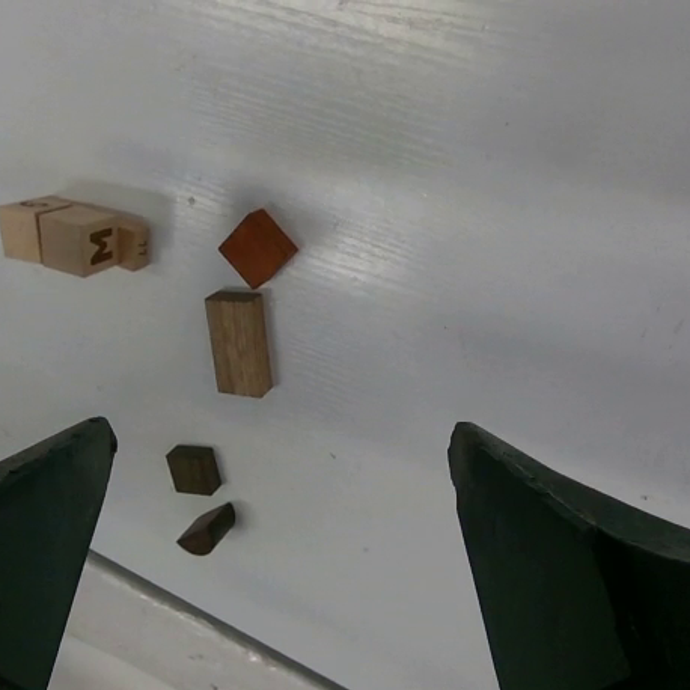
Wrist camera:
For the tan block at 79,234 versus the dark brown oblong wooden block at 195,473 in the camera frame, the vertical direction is up.
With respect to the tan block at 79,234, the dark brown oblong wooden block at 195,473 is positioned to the right in the frame.
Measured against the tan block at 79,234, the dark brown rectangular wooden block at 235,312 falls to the right in the image.
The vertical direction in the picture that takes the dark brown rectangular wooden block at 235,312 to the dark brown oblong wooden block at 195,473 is down.
